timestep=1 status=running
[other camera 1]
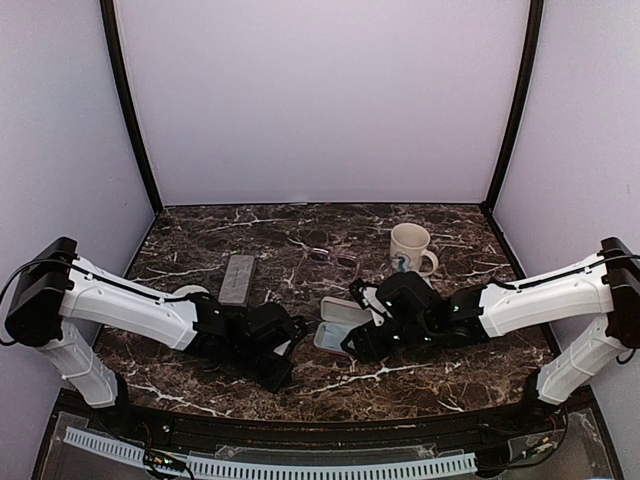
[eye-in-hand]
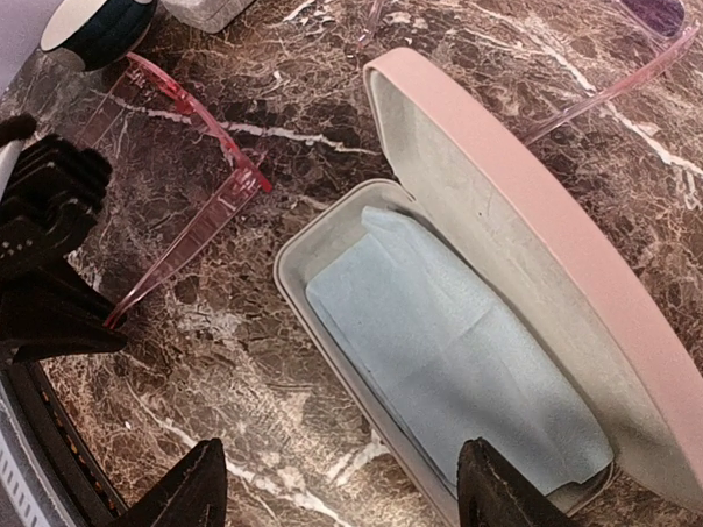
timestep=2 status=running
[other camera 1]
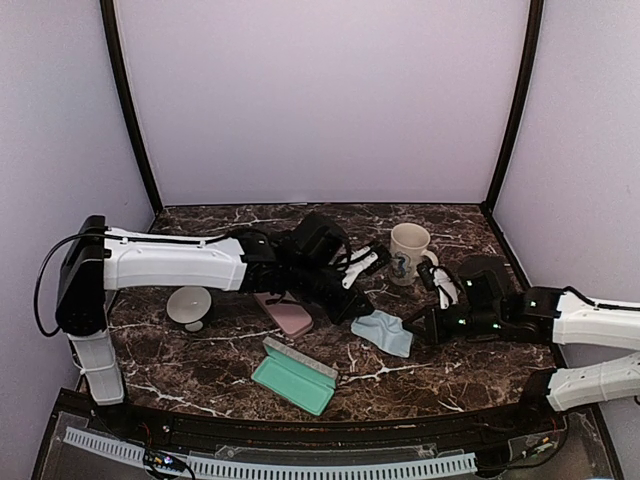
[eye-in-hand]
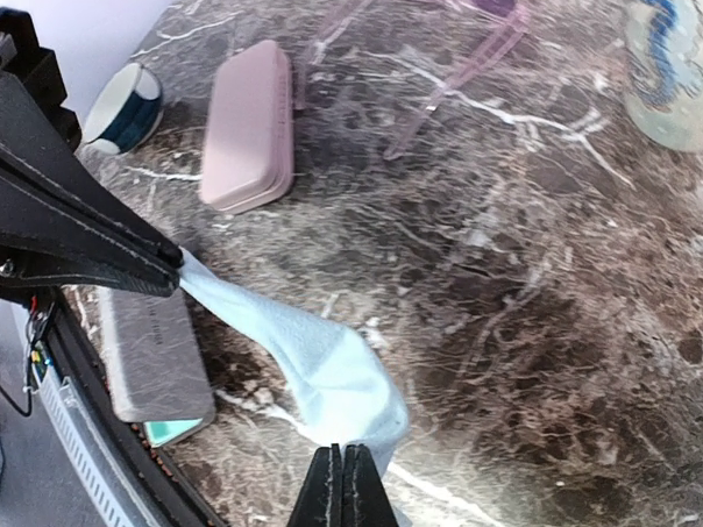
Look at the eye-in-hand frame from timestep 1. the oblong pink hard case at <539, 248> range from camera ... 3 inches
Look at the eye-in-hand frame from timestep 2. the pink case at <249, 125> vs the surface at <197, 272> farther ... The pink case at <249, 125>
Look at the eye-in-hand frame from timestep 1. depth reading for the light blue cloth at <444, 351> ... 6 inches
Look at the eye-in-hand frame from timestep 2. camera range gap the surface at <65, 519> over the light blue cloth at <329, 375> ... 7 inches
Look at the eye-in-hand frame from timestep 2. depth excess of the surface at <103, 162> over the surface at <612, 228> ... 11 inches
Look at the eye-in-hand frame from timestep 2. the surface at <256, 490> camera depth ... 9 inches
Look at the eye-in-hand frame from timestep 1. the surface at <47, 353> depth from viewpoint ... 6 inches
